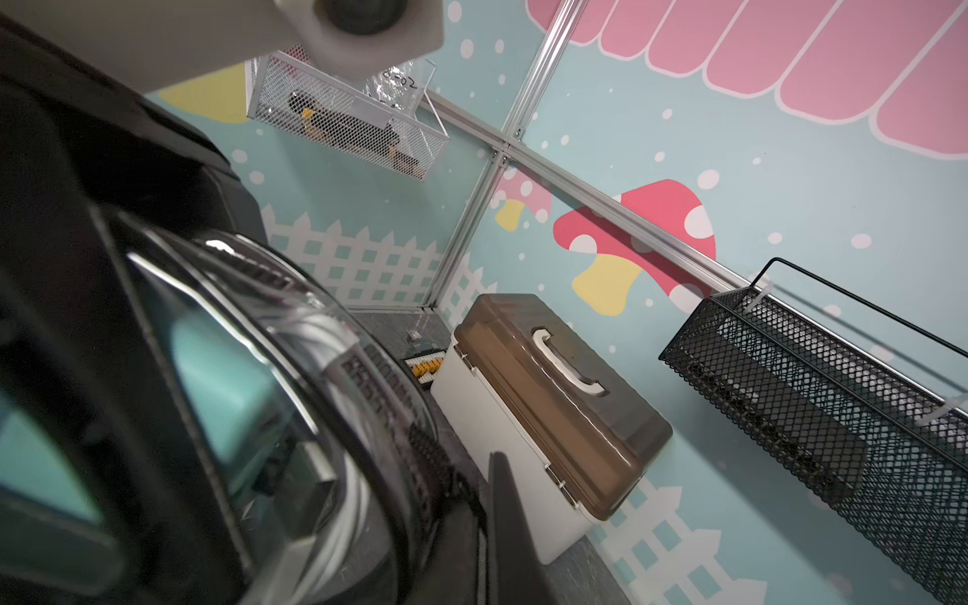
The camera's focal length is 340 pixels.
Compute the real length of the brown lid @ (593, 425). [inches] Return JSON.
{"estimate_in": 12.4}
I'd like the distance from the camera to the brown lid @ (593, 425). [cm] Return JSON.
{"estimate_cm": 42.3}
